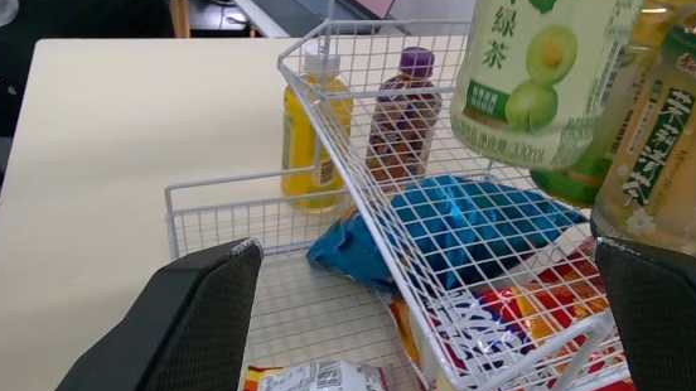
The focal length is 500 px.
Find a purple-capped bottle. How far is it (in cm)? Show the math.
Pixel: (404, 122)
Edge pixels: (376, 108), (436, 123)
Span in the image = √((436 - 376)² + (123 - 108)²) = 62 px
Actual span ≈ 5.7 cm
Distance from the camera = focal length × actual span / span in the image = 500 × 5.7 / 62 = 46.0 cm
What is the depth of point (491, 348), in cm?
26.8
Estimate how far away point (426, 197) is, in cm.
33.4
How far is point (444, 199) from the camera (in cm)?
33.9
